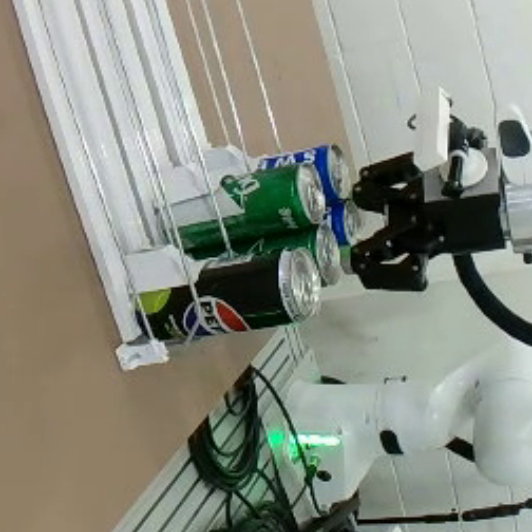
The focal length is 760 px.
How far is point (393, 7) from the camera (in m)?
1.891
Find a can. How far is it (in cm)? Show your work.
Location: (271, 290)
Opposite edges: (139, 311), (320, 281)
Size in pixels = sqrt((320 - 139)**2 + (311 - 281)**2) = 183 px
Physical size ~ 13.9 cm
Distance from the camera = focal length * physical size / size in pixels = 760 * 13.9 / 183 = 57.7 cm
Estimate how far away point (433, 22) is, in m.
1.872
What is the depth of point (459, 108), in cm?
193.7
